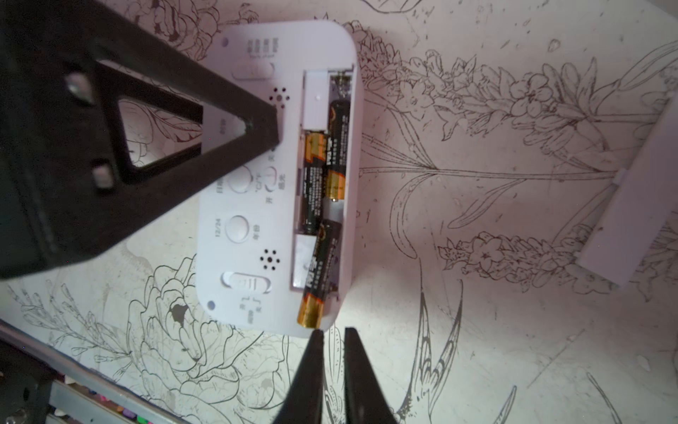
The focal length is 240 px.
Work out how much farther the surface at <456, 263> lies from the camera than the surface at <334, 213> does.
2.9 centimetres
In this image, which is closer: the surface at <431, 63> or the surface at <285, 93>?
the surface at <285, 93>
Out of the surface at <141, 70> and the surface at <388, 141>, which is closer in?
the surface at <141, 70>
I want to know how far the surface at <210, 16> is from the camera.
16.7 centimetres
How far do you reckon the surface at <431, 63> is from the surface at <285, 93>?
9.1 centimetres
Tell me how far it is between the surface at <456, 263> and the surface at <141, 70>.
16.2 centimetres
